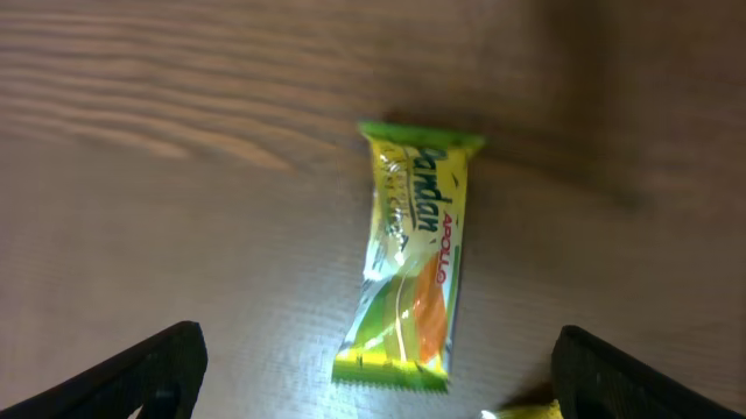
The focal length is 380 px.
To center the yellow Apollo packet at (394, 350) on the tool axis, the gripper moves 0.009 meters to the right and 0.059 meters down.
